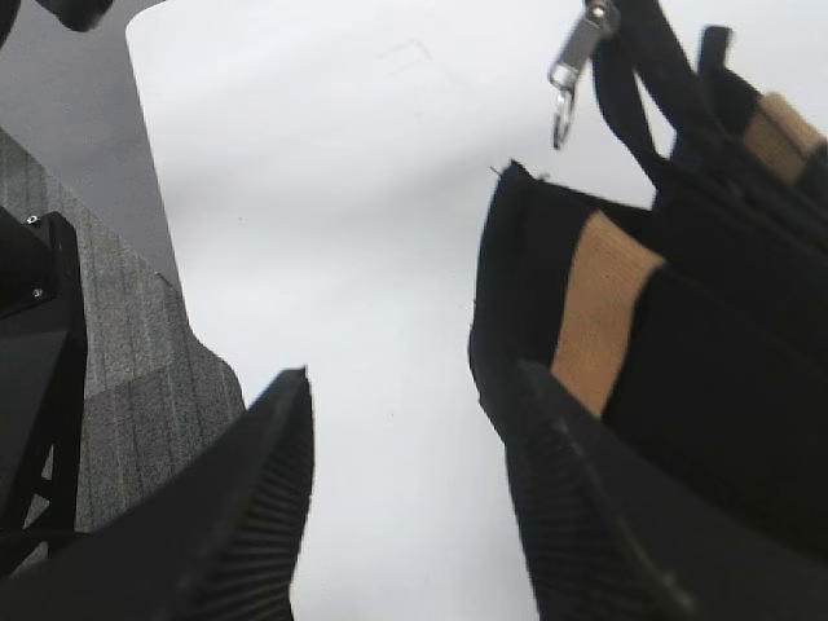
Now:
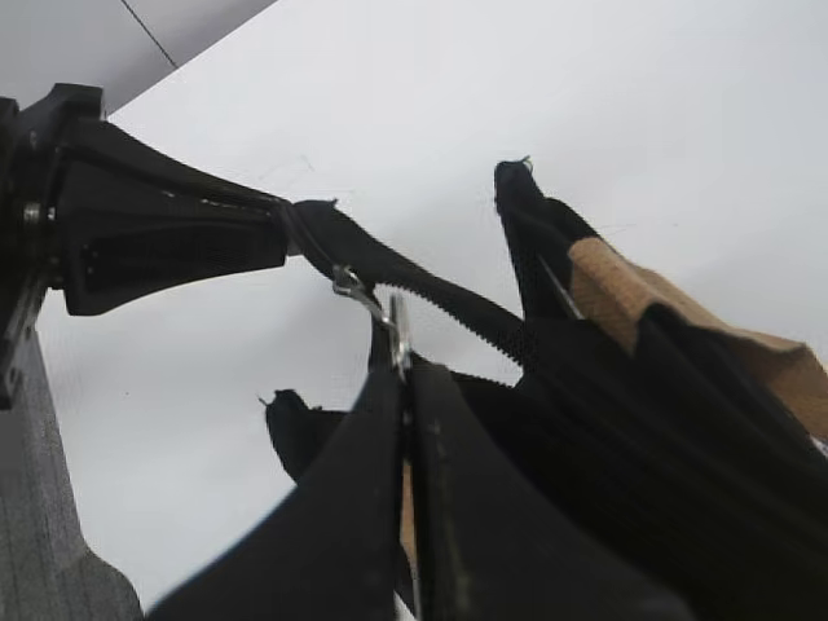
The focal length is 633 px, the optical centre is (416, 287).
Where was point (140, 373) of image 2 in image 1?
[257, 203]
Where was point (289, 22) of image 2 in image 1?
out of view
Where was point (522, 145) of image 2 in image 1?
hidden
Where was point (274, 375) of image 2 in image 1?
[383, 226]
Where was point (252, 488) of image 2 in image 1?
[354, 310]
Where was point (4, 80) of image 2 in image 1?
out of view
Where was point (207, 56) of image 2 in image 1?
out of view
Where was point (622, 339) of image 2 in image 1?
[792, 167]
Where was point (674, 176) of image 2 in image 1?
hidden
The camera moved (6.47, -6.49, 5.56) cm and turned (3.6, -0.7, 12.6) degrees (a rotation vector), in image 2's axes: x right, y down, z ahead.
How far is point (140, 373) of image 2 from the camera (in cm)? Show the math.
In image 1: (257, 203)
Lens distortion: small
With the camera's turn undone = (257, 203) rotated by (-3.6, 0.7, -12.6) degrees = (256, 279)
Shift in x = 256 - 140 = 116 px
Pixels from centre = 256 - 416 = -160 px
Depth = (focal length · move right - pixels from centre · move ahead) / shift = (633 · 6.47 - (-160) · 5.56) / 116 = (4095.51 - (-889.6)) / 116 = 4985.11 / 116 = 43.0 cm
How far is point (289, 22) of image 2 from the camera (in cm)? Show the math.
In image 1: out of view, so can't triangulate
Depth by eye ≈ 58.3 cm
